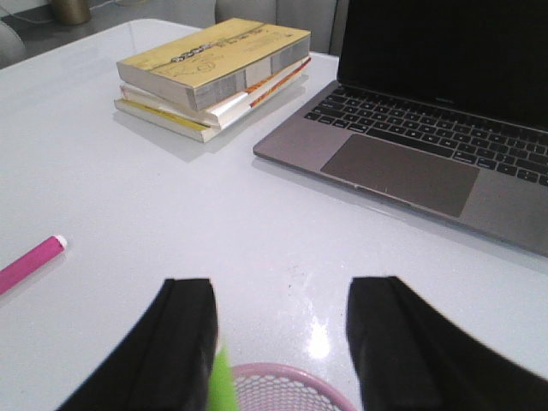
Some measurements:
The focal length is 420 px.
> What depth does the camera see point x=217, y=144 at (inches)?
The z-distance from the camera to point x=217, y=144 is 19.3 in.
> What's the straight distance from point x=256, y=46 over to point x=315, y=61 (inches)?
Point x=256, y=46 and point x=315, y=61 are 6.5 in apart.
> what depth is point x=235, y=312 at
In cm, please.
Looking through the camera, point x=235, y=312 is about 31.4 cm away.
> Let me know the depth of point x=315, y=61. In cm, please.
The distance between the lens and point x=315, y=61 is 67.3 cm.
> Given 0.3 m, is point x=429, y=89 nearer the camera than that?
no
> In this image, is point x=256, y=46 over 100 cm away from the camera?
no
